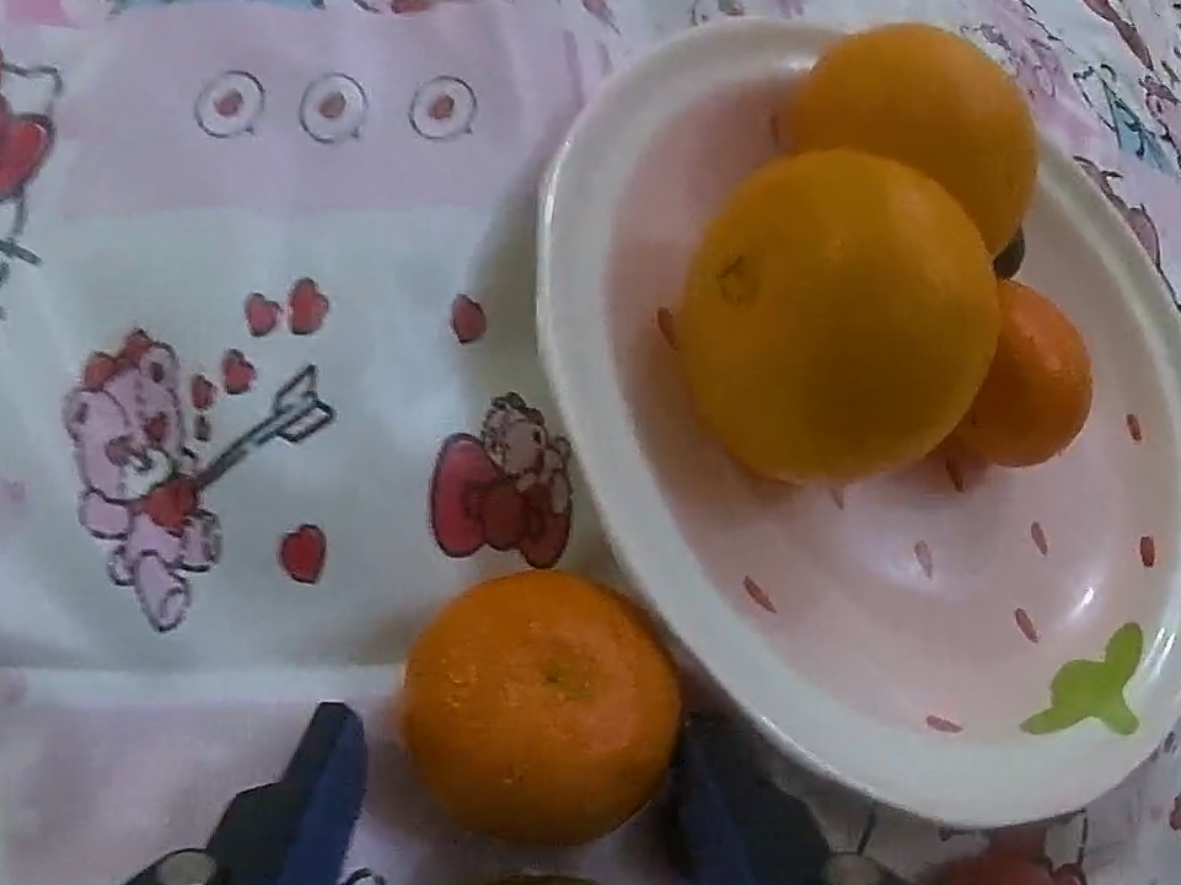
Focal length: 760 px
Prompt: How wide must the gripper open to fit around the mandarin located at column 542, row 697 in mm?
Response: The breadth of the mandarin located at column 542, row 697 is about 42 mm.

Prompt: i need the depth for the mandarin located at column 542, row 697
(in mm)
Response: Relative to the camera, the mandarin located at column 542, row 697 sits at a depth of 106 mm.

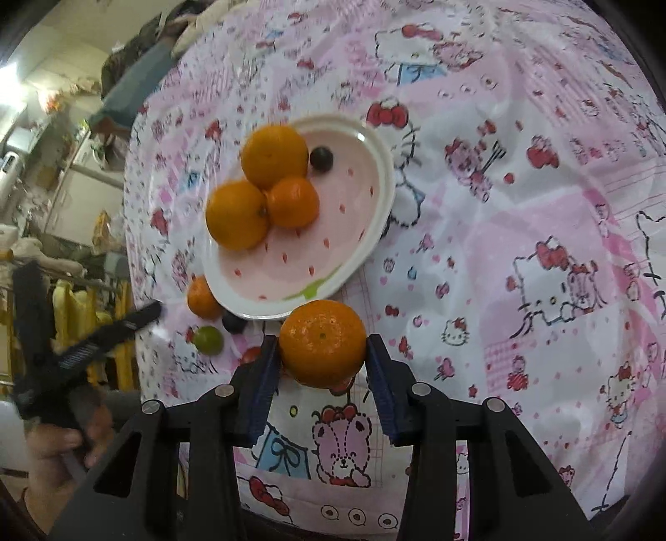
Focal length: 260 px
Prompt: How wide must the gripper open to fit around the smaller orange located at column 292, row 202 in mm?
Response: The breadth of the smaller orange located at column 292, row 202 is about 42 mm.

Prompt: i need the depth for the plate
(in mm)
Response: Relative to the camera, the plate sits at a depth of 211 mm.

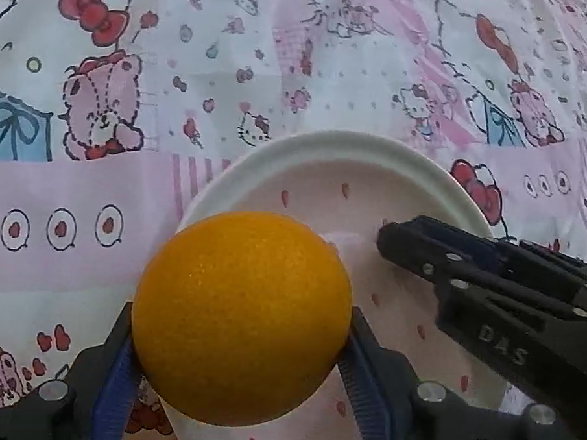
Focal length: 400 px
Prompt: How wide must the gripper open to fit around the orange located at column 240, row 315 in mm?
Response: The breadth of the orange located at column 240, row 315 is about 55 mm.

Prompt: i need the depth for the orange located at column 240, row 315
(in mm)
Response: Relative to the camera, the orange located at column 240, row 315 sits at a depth of 86 mm.

